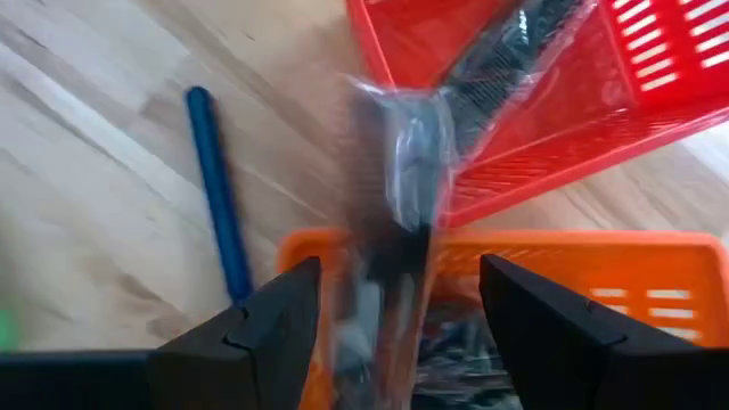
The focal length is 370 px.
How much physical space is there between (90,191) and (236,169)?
57mm

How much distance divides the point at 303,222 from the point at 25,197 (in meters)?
0.108

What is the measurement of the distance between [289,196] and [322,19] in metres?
0.081

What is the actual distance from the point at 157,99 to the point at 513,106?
0.511ft

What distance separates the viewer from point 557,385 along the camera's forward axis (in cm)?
7.0

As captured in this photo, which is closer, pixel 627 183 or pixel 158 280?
pixel 158 280

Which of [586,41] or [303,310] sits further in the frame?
[586,41]

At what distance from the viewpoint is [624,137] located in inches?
5.32

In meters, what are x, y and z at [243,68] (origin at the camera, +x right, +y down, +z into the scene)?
(-0.056, -0.059, 0.160)

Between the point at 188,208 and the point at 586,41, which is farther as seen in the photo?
the point at 586,41

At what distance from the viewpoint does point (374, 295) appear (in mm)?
107

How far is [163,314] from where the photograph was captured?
0.489ft

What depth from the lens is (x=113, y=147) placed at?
0.150m

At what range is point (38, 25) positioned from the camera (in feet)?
0.487

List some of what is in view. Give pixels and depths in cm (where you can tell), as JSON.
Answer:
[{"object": "clear-wrapped dark comb", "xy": [392, 195]}, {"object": "orange basket", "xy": [638, 262]}, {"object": "blue-handled razor", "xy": [219, 189], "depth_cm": 15.0}]

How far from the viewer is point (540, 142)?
6.69 inches

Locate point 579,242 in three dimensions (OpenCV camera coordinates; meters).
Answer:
(0.066, 0.012, 0.118)

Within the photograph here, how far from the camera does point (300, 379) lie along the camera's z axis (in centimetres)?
8.4
